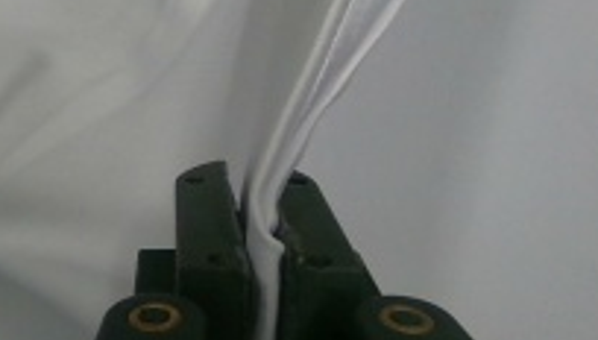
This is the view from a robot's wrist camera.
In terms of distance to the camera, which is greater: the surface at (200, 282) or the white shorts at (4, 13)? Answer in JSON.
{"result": "white shorts at (4, 13)"}
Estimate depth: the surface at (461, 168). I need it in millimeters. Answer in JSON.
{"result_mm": 180}
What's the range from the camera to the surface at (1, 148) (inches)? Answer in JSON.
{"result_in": 6.5}
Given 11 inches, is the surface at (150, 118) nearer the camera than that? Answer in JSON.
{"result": true}
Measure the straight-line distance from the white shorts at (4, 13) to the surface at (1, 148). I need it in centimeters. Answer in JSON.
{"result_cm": 4.2}
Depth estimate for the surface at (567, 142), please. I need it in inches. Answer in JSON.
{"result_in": 7.2}
